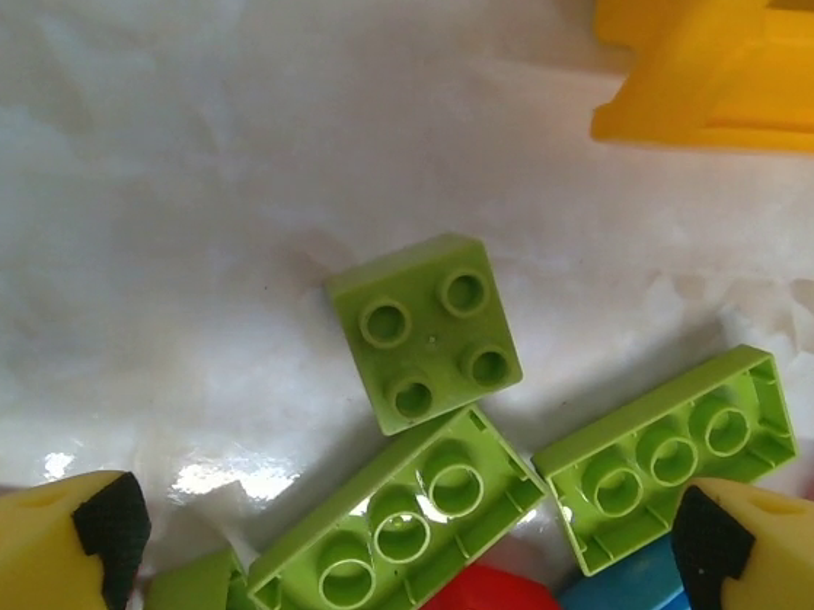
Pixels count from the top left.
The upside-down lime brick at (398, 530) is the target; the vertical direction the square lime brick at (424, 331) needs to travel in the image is down.
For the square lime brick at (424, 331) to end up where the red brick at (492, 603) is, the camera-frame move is 2 cm to the right, 6 cm down and 2 cm forward.
